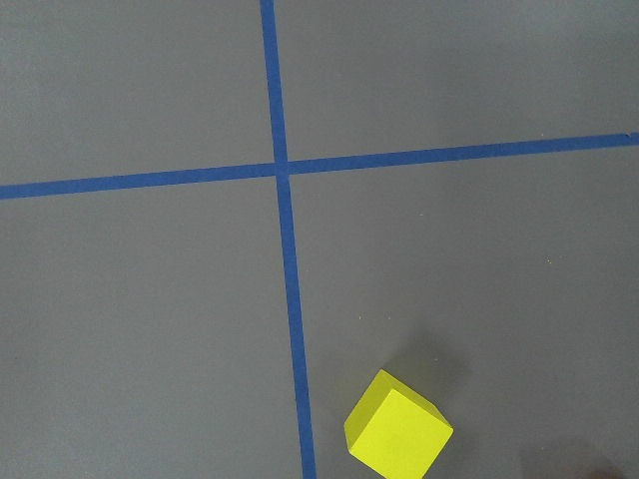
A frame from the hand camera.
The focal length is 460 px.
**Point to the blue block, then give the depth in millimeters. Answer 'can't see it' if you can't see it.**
can't see it

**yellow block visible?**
Yes.

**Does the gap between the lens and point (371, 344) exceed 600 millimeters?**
No.

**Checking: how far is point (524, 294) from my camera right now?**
349 millimeters.

